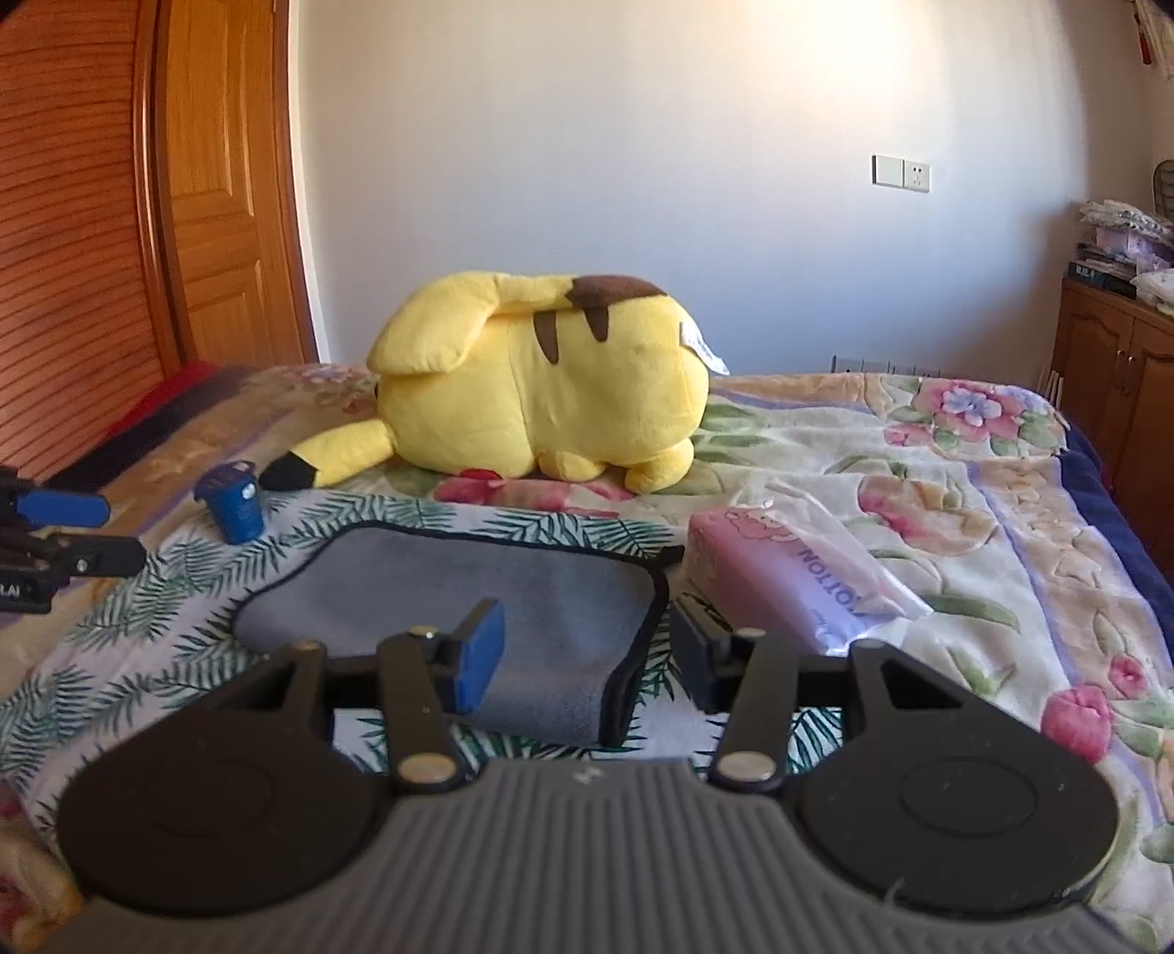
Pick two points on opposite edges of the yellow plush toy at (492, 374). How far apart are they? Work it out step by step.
Physical span ≈ 22.0 cm
Edges: (492, 471), (493, 273)
Apparent span = √((493 - 492)² + (471 - 273)²) = 198 px
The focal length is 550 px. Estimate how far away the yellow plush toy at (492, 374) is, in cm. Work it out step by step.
Distance = focal length × physical span / apparent span = 550 × 22.0 / 198 = 61.1 cm
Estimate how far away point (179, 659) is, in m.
0.321
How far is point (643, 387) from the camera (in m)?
0.531
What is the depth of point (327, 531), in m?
0.479
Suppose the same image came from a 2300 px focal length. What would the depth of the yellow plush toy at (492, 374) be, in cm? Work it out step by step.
Distance = focal length × physical span / apparent span = 2300 × 22.0 / 198 = 255.6 cm
